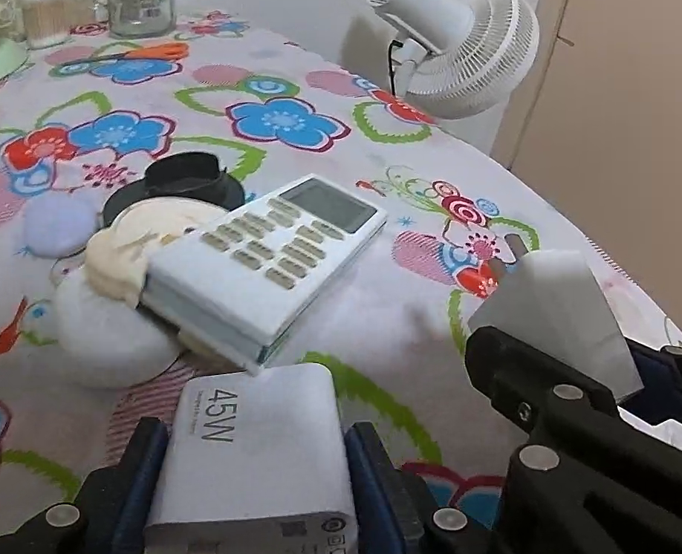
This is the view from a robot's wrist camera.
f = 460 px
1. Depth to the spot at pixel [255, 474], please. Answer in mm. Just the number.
91
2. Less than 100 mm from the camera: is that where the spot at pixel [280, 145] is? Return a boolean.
false
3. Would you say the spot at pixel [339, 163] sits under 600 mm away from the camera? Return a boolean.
true
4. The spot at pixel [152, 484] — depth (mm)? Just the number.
87
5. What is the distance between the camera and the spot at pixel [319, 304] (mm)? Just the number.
186
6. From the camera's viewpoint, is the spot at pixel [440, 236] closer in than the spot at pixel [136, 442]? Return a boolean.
false
